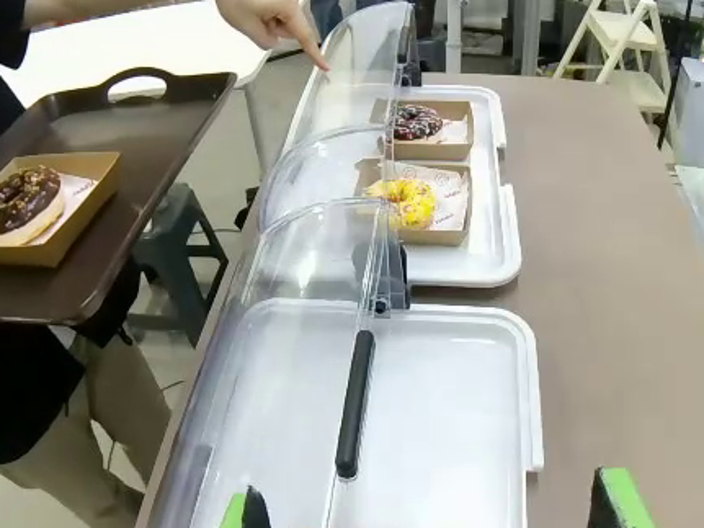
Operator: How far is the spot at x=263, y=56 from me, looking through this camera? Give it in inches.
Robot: 46.4 inches
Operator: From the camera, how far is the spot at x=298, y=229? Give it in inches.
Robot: 19.2 inches
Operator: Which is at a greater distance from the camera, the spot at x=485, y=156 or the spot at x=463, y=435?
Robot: the spot at x=485, y=156
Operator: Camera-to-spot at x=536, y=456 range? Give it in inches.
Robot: 18.2 inches
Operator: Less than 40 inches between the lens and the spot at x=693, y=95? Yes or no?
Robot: no
